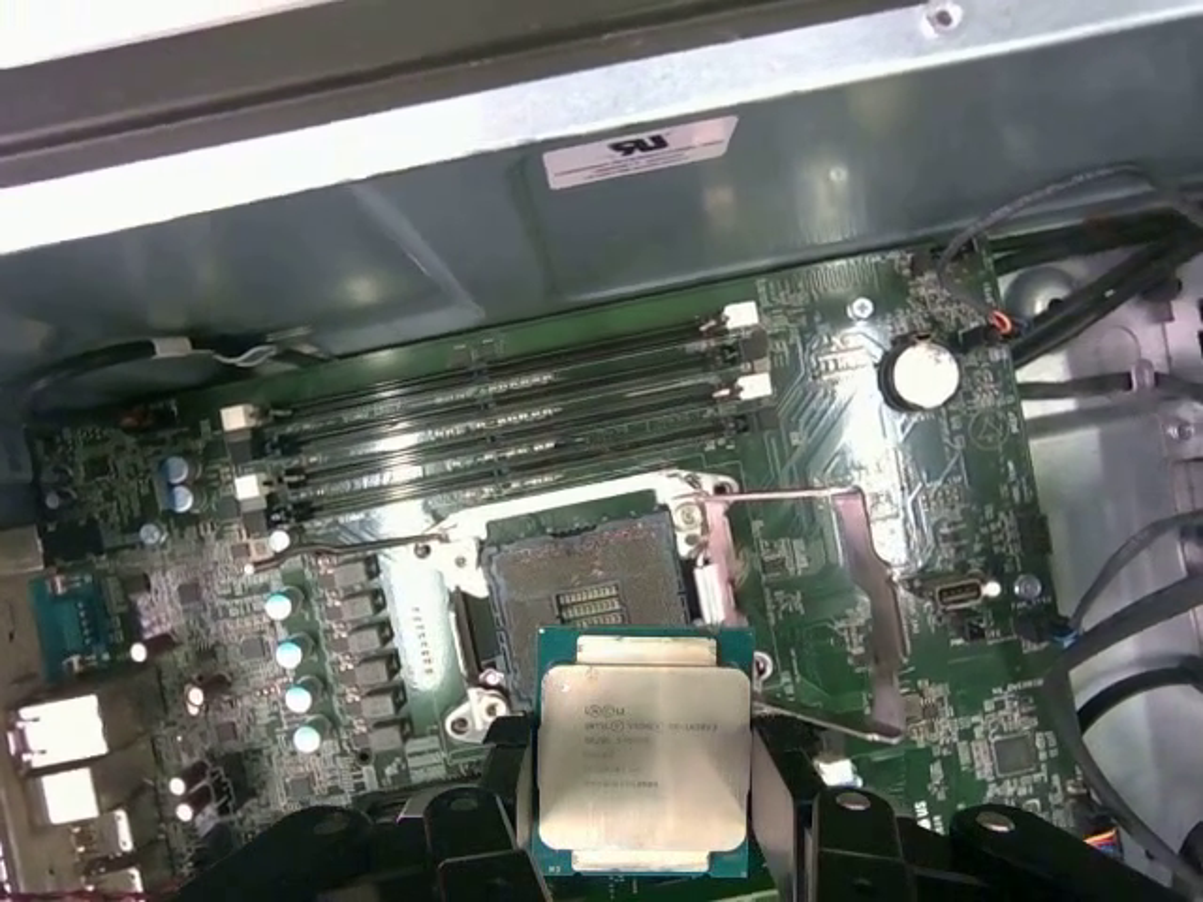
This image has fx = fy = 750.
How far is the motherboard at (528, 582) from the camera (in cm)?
23.0
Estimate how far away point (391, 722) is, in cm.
23.1
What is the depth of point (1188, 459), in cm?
24.5
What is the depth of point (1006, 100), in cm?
12.6
